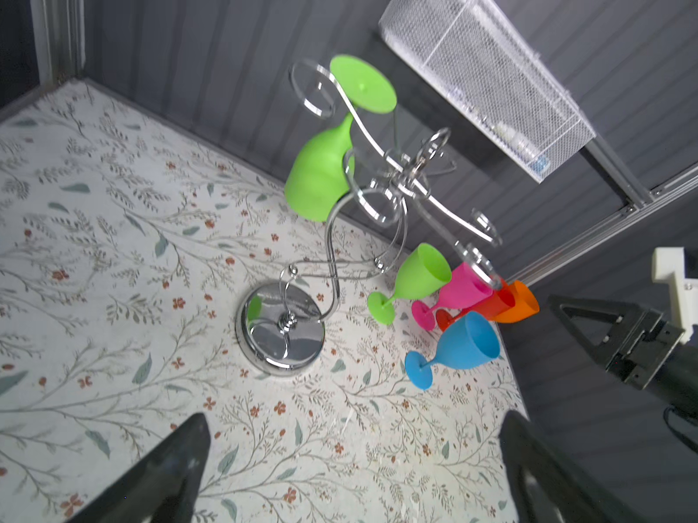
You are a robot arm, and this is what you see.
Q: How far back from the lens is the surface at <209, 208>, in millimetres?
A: Somewhere near 530mm.
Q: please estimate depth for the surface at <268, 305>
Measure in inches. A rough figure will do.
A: Roughly 18in.
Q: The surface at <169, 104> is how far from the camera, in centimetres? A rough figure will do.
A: Approximately 60cm.
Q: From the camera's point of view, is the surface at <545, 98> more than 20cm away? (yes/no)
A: Yes.
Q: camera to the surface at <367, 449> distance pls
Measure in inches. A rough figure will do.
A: The depth is 18in.
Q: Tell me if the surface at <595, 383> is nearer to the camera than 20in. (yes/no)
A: No.
